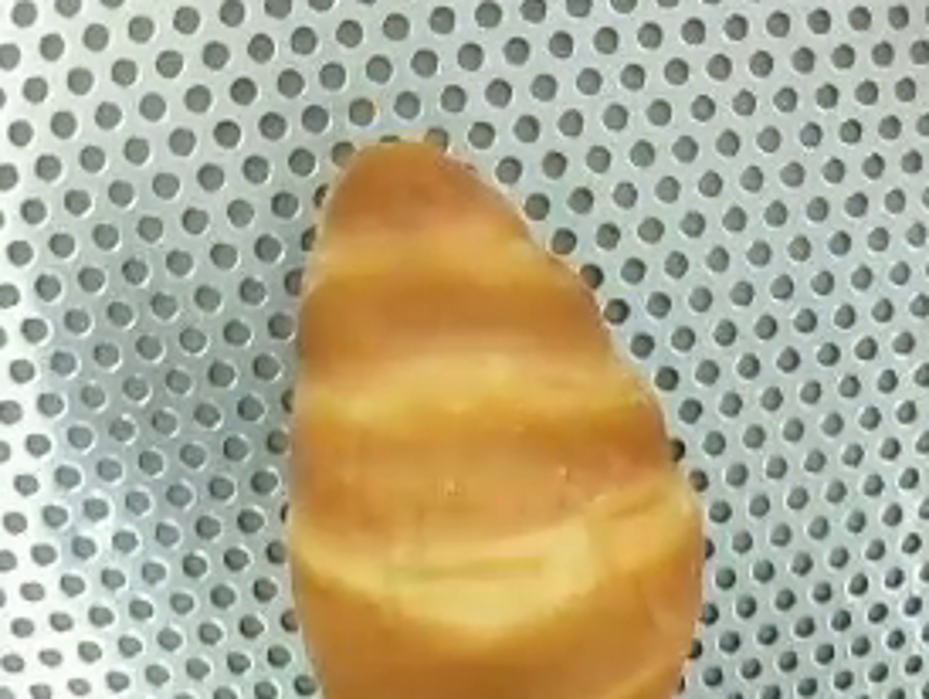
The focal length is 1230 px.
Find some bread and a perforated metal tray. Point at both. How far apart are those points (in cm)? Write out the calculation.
Bread: at (493, 527), depth ≈ 18.2 cm
Perforated metal tray: at (778, 8), depth ≈ 21.1 cm
Offset in the image plane ≈ 10.6 cm
Depth offset = 21.1 - 18.2 = 2.9 cm
Straight-line distance = √(offset in the image plane² + depth offset²) = √(10.6² + 2.9²) = 11.0 cm
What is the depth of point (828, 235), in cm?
22.5
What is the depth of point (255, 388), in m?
0.219
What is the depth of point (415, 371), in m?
0.182
